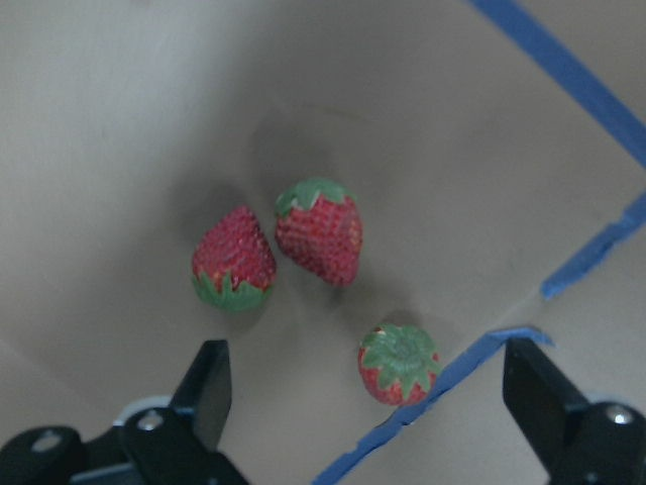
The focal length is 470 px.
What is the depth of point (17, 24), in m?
0.17
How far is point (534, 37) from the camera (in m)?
0.16
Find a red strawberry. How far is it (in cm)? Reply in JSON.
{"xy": [234, 263], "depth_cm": 16.9}
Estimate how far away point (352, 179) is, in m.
0.18
